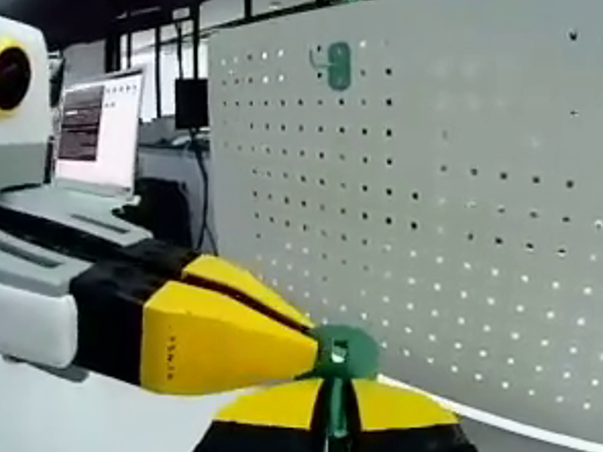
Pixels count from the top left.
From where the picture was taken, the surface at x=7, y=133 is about 4.9 inches away.
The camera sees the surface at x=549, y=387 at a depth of 11.8 inches.
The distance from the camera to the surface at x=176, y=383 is 4.1 inches.
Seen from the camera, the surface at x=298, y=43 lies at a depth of 15.7 inches.
